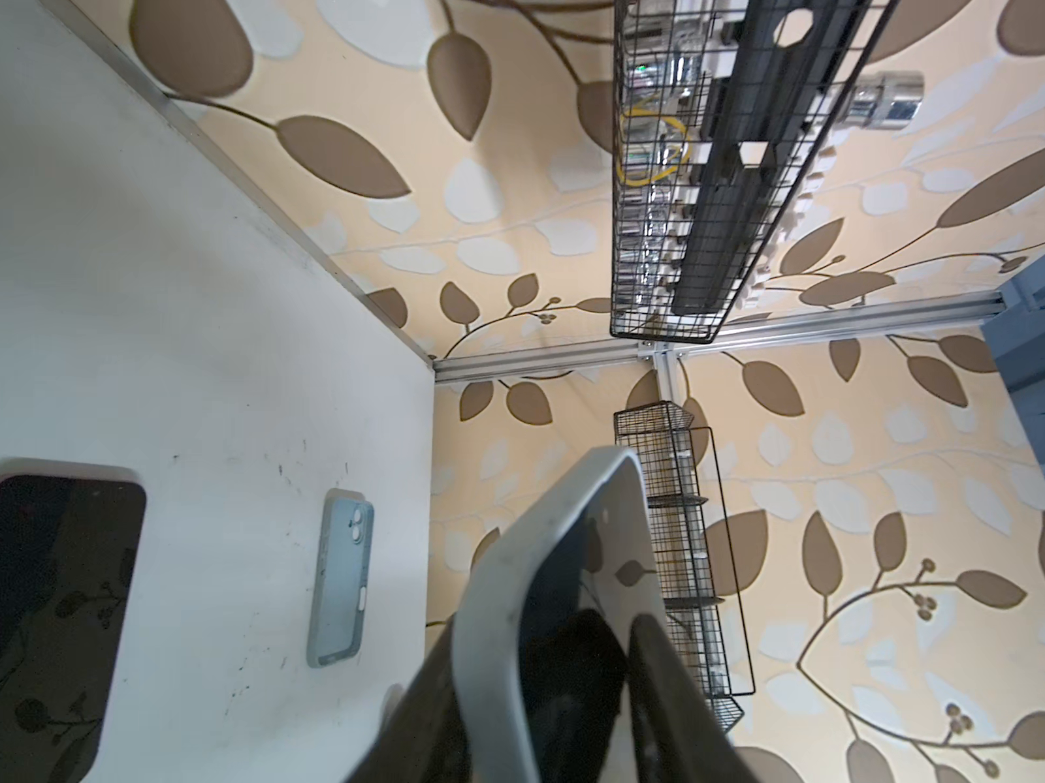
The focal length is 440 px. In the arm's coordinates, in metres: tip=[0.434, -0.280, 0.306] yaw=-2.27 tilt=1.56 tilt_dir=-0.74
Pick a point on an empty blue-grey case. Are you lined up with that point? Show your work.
Empty blue-grey case: pixel (340, 576)
Where the gripper would land if lowered vertically: left of the image
Offset right in the image: about 0.254 m
Offset up in the image: about 0.257 m
Image right, in the arm's axes = (cos(yaw), sin(yaw)) = (cos(-2.27), sin(-2.27)) = (-0.644, -0.765)
Image up, in the arm's axes = (-sin(yaw), cos(yaw)) = (0.765, -0.644)
Move = offset right * image right + offset up * image up = 0.254 * (-0.644, -0.765) + 0.257 * (0.765, -0.644) = (0.033, -0.360) m
Target = tip + move = (0.434, -0.280) + (0.033, -0.360) = (0.467, -0.640) m
Length of the move = sqrt(0.033^2 + (-0.360)^2) = 0.362 m
Lined up (within 0.02 m)? 0.362 >= 0.02, so no
